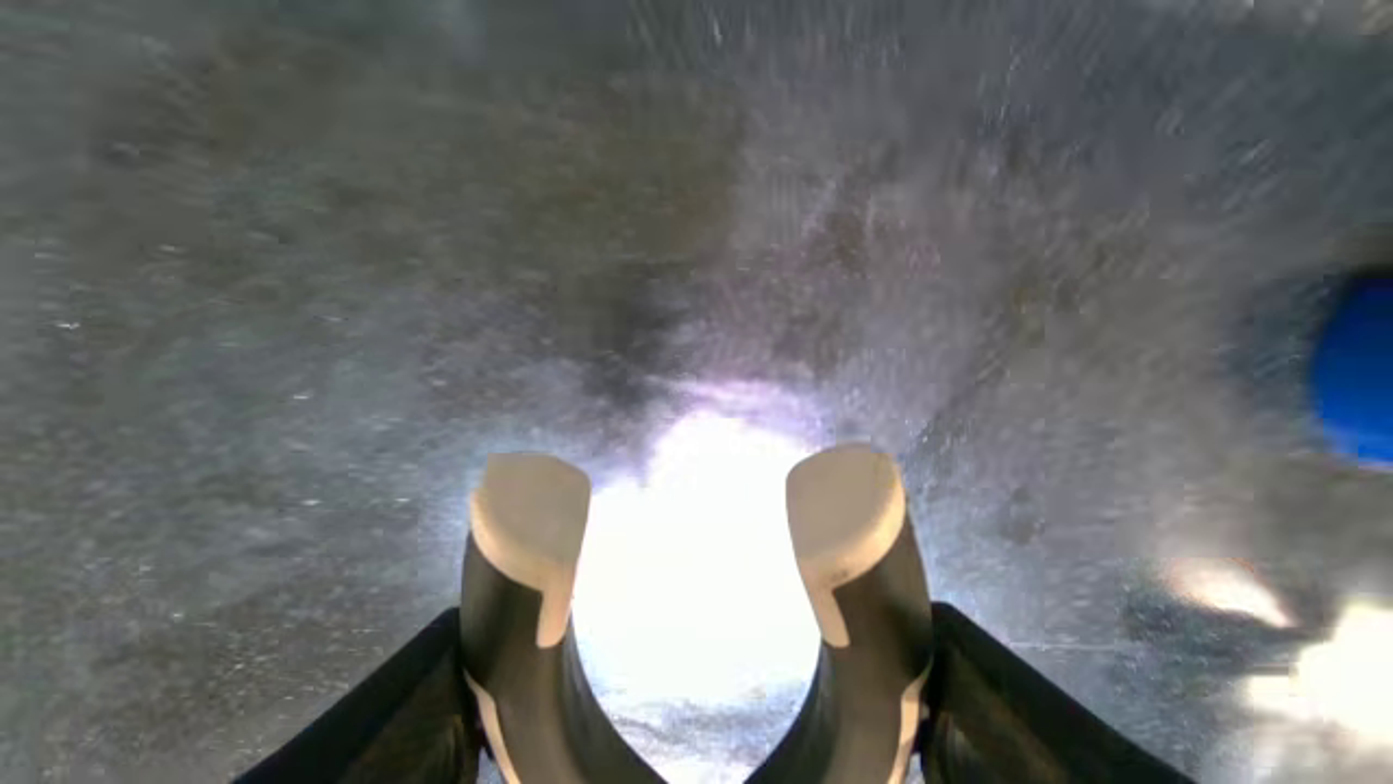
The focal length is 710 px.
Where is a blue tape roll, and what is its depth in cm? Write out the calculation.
Location: (1361, 371)
Edges: (1350, 275), (1350, 456)
Size in the image = 456 - 275 = 181 px
Actual size ~ 8.2 cm
Distance = focal length * actual size / size in the image = 710 * 8.2 / 181 = 32.2 cm
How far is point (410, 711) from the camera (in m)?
0.087
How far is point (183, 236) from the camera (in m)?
0.277
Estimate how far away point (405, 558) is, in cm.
29.6
